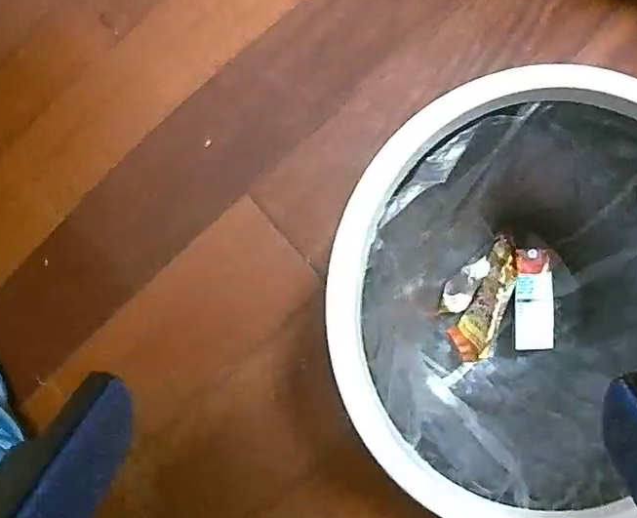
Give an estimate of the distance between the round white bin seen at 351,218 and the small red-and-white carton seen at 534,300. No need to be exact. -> around 0.25 m
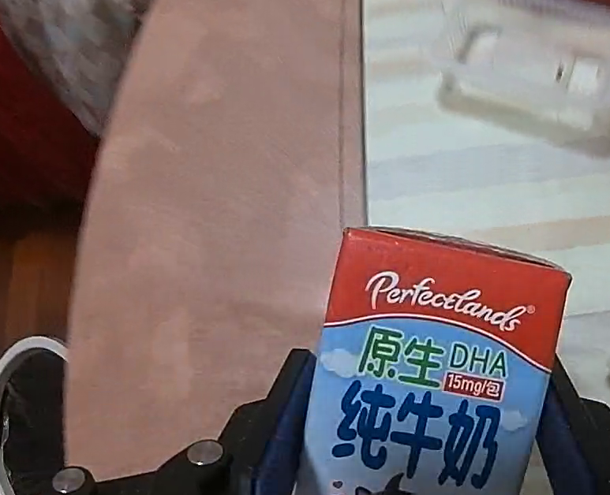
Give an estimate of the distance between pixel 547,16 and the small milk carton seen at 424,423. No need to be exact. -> around 0.22 m
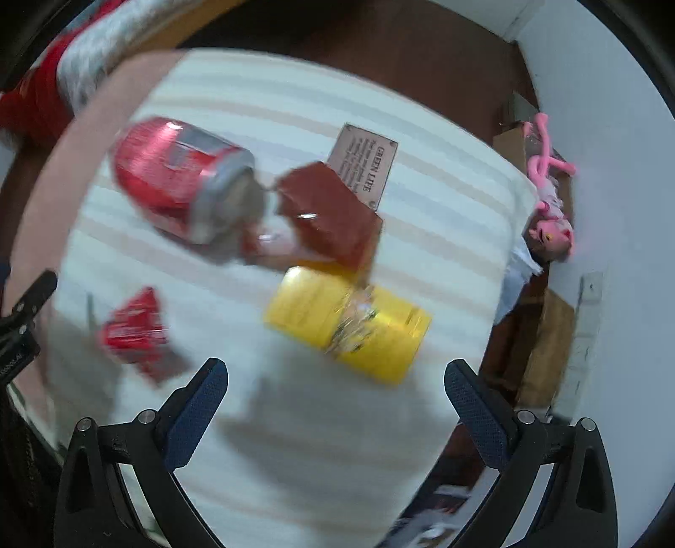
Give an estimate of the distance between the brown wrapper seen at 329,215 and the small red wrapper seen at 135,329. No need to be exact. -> around 0.15 m
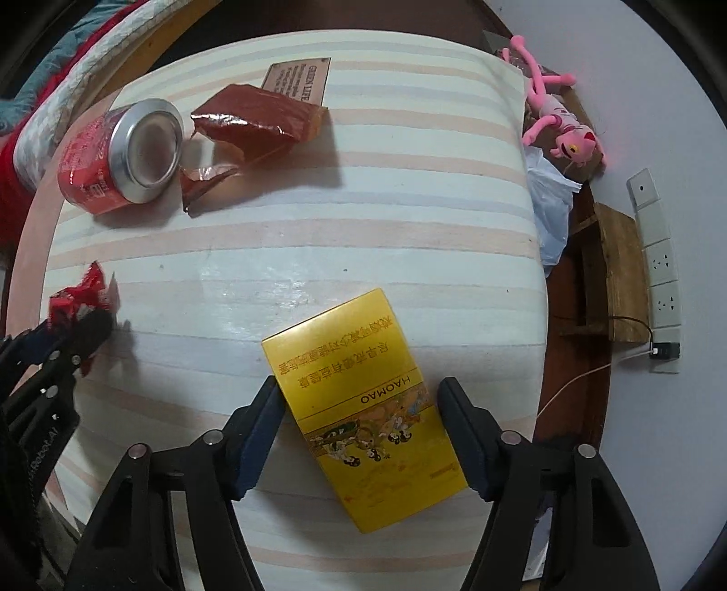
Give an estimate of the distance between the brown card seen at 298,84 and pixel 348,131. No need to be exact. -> around 0.07 m
